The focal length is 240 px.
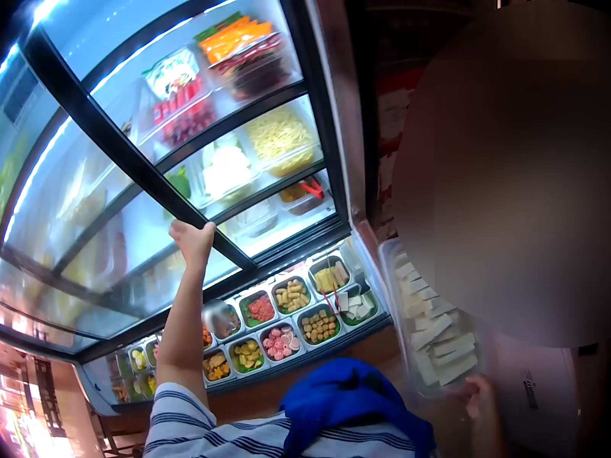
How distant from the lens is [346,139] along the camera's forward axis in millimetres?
444

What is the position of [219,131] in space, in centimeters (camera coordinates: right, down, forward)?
(-16.6, -19.2, 40.7)

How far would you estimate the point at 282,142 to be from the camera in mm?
551

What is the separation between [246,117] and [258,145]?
154 millimetres

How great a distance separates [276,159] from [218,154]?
218 millimetres

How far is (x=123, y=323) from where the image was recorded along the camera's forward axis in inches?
28.67

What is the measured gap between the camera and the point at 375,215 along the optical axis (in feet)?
2.660

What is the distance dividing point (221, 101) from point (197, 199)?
23.5 centimetres

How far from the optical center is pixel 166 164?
1.259 ft

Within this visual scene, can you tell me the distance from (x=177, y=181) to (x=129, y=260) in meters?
0.320

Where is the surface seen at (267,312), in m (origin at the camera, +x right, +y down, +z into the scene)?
(-0.166, 0.360, 0.961)

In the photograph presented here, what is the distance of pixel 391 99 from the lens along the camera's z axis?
1.648 feet

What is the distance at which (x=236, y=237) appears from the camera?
771 millimetres

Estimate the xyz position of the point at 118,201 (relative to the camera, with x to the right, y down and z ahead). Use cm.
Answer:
(-40.2, -6.5, 38.6)

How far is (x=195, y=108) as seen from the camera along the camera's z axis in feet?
1.188

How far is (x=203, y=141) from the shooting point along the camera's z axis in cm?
40.3

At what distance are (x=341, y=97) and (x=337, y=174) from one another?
0.220 metres
